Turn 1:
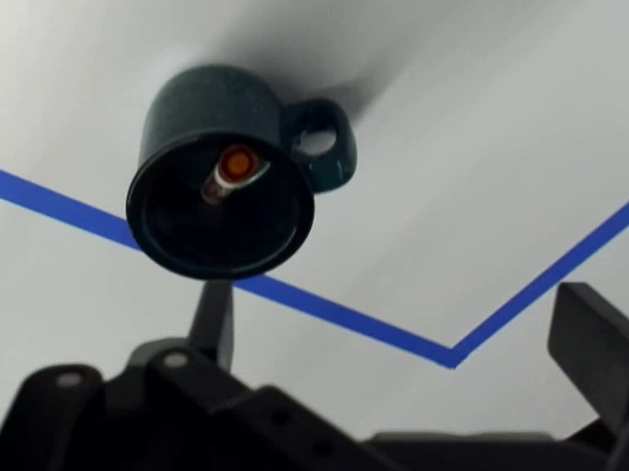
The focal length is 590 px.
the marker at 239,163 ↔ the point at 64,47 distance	14.5 centimetres
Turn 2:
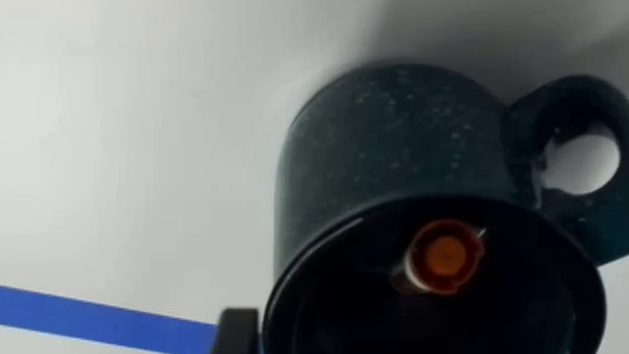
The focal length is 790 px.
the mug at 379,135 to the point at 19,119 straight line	13.7 centimetres
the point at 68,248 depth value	32.8 centimetres
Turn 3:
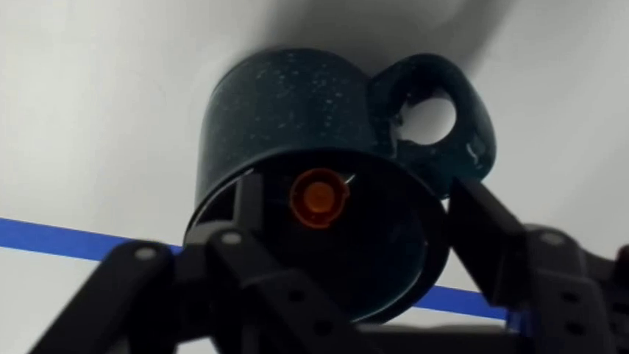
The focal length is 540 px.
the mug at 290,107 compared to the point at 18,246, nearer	the mug at 290,107
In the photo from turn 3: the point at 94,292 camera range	10.0 centimetres
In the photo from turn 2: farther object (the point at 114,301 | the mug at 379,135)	the point at 114,301
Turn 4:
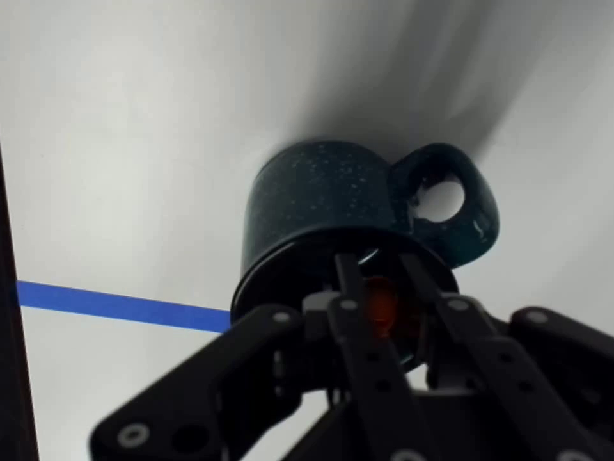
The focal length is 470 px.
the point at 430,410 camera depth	9.1 centimetres
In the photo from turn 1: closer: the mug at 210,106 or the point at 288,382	the mug at 210,106
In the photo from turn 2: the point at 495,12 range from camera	28.0 centimetres
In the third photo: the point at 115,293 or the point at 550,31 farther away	the point at 550,31
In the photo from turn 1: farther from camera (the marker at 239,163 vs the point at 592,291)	the marker at 239,163
